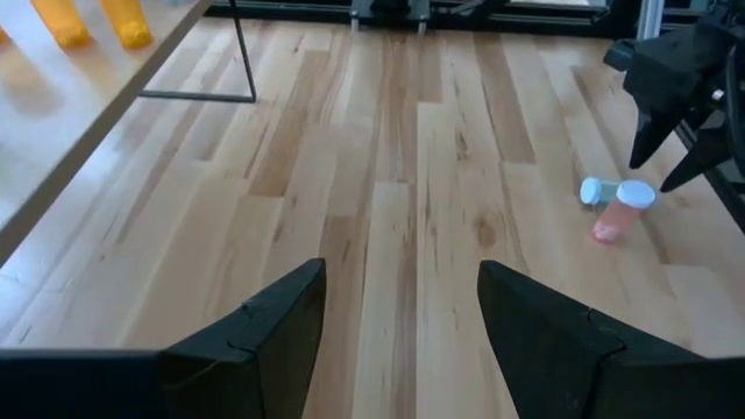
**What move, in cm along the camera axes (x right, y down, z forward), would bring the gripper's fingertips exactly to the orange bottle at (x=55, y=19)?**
(-22.9, -15.2, 14.6)

